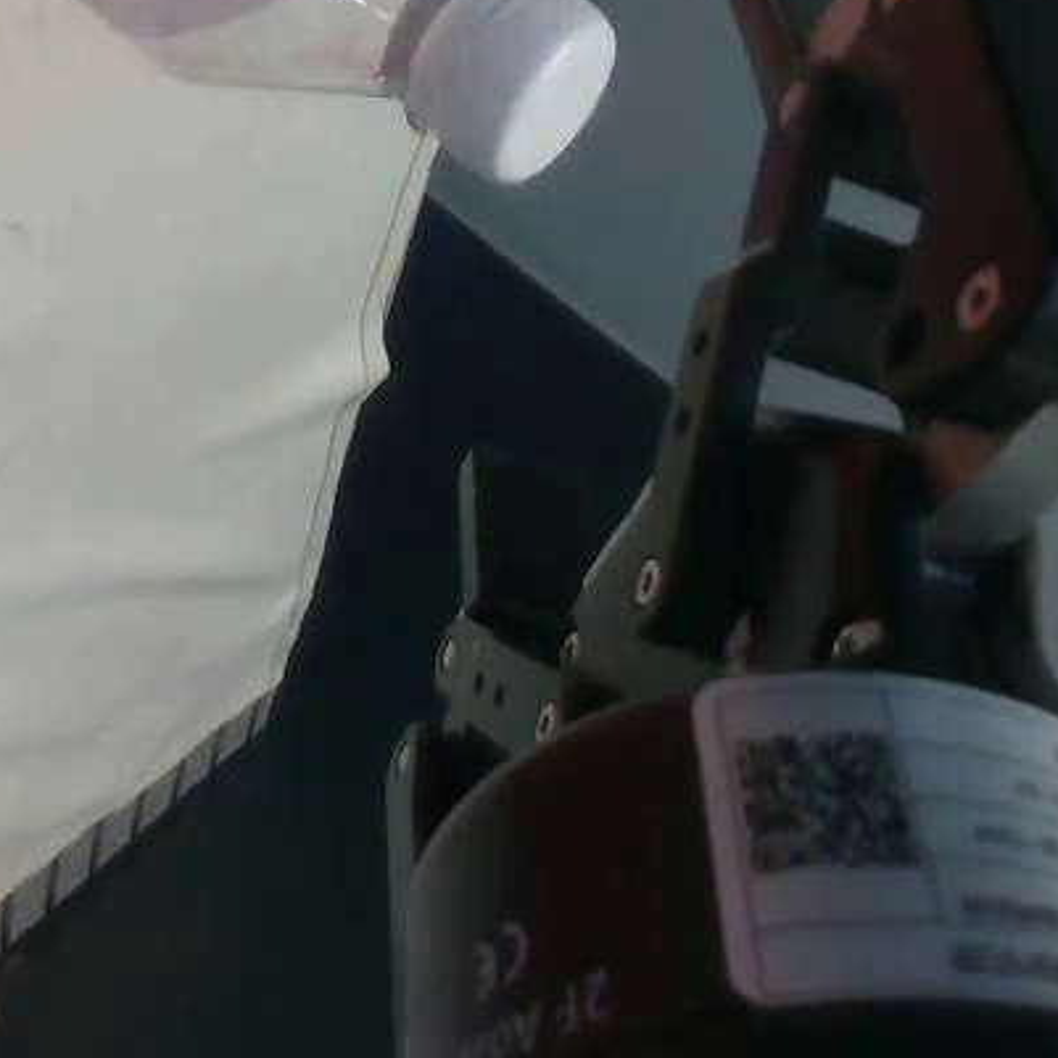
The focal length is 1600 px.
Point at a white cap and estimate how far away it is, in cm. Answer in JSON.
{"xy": [513, 67], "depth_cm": 24.4}
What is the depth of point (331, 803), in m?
1.259
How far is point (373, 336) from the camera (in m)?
0.910
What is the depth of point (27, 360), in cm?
64.2
